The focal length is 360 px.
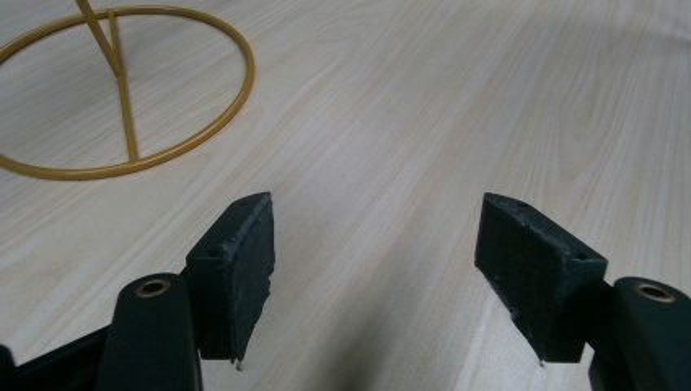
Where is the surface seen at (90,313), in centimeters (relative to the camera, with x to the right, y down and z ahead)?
(-10.2, 4.7, 14.1)

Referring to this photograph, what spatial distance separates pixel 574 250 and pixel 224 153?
168 millimetres

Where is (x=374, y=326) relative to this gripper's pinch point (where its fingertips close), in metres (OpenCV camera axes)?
(0.002, 0.046, 0.031)

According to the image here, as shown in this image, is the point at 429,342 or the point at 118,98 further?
the point at 118,98

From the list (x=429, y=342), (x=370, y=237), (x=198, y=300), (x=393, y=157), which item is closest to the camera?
(x=198, y=300)

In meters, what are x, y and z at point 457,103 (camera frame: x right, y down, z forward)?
(0.071, -0.059, 0.226)

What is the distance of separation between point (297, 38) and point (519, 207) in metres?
0.22

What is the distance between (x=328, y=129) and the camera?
0.677 ft

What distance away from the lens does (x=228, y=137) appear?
198 mm

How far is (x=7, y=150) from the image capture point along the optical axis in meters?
0.18

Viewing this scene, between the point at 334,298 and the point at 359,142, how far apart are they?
9.1cm

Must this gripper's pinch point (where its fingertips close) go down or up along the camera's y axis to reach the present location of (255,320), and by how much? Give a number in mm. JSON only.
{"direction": "down", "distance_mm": 22}

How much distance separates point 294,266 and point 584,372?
0.12m

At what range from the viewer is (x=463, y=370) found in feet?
0.45

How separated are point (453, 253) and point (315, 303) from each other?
6.8cm

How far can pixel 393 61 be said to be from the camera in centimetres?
24.7

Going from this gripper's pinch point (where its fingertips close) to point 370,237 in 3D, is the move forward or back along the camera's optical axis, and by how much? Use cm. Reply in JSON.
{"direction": "forward", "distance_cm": 5.4}

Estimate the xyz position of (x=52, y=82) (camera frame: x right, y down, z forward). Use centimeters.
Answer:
(-17.9, -6.9, 21.4)

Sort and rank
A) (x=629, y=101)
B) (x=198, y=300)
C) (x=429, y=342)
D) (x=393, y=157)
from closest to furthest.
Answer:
(x=198, y=300), (x=429, y=342), (x=393, y=157), (x=629, y=101)

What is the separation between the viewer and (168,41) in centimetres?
24.5

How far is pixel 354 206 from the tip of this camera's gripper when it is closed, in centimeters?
6.4

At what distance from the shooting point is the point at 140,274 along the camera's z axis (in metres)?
0.15

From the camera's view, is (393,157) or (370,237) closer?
(370,237)

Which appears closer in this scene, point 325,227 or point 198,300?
point 198,300

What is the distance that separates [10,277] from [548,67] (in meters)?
0.33

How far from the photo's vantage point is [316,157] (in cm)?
19.4

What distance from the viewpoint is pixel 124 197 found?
0.565 feet
